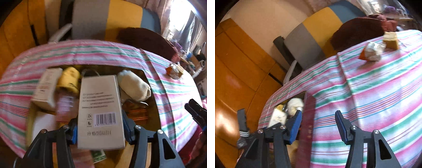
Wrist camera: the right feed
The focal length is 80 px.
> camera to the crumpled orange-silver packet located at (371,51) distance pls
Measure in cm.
approximately 18.3 cm
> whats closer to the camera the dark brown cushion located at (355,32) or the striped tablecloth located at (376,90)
the striped tablecloth
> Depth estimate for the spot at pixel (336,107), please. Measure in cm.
approximately 21.8 cm
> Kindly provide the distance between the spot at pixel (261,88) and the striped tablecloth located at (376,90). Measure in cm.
approximately 119.0 cm
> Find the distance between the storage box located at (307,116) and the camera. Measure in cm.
approximately 21.7 cm
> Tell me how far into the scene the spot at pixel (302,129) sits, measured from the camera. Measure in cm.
approximately 18.1 cm
